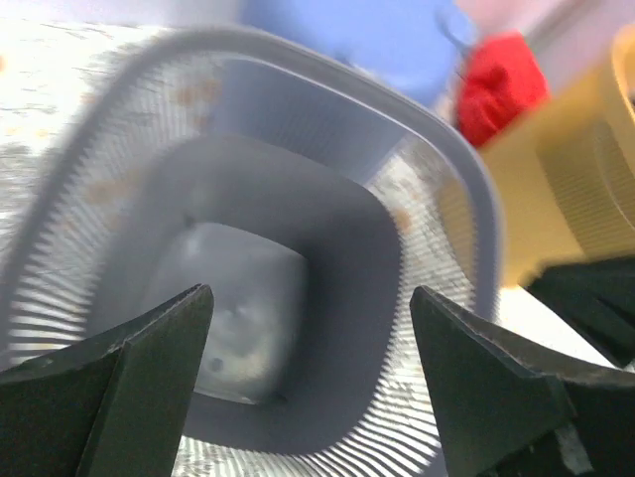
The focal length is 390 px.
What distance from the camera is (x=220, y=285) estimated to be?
18.66 inches

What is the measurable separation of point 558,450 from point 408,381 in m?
0.489

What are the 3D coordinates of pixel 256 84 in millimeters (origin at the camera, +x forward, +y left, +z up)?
(266, 44, 110)

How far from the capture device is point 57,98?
467mm

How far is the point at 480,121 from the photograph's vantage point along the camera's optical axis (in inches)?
24.85

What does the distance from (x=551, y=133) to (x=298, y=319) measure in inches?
14.19

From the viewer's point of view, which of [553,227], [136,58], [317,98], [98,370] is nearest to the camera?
[98,370]

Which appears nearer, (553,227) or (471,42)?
(471,42)

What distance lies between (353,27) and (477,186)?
0.162m

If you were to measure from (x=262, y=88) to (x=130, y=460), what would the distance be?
0.242 metres

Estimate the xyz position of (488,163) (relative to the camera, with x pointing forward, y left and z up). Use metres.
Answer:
(0.509, -0.223, 0.107)

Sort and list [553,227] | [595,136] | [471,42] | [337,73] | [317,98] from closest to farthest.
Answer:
1. [337,73]
2. [317,98]
3. [471,42]
4. [595,136]
5. [553,227]

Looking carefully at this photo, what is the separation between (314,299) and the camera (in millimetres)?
493

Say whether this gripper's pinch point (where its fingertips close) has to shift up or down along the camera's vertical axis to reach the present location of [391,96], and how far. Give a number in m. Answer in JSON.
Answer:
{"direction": "up", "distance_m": 0.117}

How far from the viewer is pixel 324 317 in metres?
0.455

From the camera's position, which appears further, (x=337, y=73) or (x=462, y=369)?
(x=337, y=73)

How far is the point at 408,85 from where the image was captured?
304mm

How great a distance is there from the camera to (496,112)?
24.66 inches

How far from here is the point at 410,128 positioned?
27.4 centimetres

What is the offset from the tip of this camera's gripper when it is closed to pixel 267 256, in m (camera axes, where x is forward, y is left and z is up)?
(0.353, 0.065, 0.002)

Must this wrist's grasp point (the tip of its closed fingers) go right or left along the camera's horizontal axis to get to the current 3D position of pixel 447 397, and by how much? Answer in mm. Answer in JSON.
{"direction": "right", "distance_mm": 41}

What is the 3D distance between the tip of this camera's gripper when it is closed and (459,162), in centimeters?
17.3

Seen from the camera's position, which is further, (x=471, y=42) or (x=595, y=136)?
(x=595, y=136)

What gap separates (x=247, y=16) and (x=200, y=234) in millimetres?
250

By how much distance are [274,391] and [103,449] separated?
16.15 inches

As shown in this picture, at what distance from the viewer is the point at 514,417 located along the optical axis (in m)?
0.074

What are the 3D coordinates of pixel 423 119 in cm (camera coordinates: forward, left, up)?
(26.4, -7.1, 8.5)
